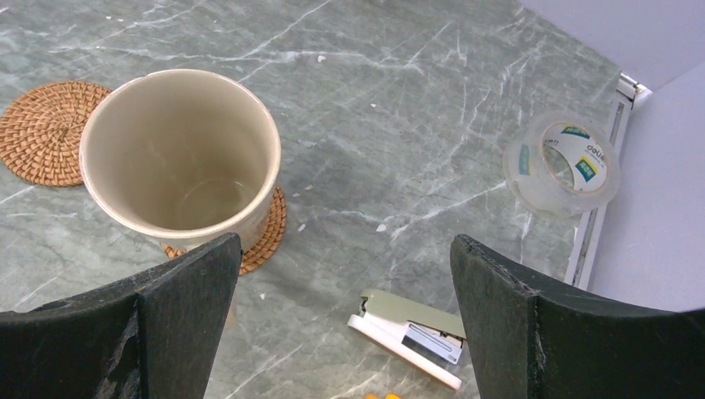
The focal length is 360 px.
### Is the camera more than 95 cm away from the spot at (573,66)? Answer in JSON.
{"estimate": false}

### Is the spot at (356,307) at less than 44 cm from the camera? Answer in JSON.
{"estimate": true}

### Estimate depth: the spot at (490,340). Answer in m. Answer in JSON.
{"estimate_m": 0.104}

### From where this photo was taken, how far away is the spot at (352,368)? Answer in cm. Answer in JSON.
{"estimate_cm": 30.0}

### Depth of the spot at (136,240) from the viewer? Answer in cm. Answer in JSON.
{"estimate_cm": 29.3}

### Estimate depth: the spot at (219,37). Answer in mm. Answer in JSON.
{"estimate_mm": 369}

